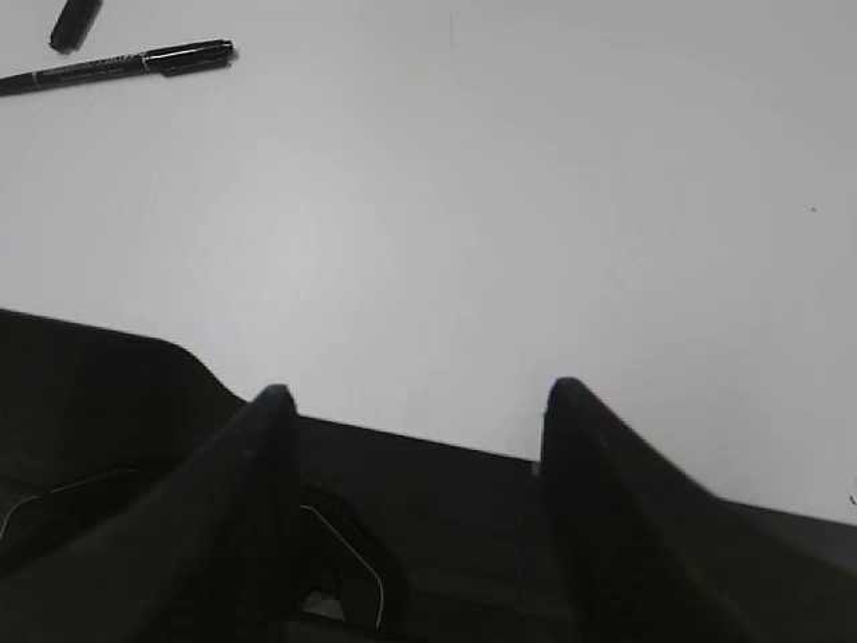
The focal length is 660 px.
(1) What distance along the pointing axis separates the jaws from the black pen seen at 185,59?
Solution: 29.9cm
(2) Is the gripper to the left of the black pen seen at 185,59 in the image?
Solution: no
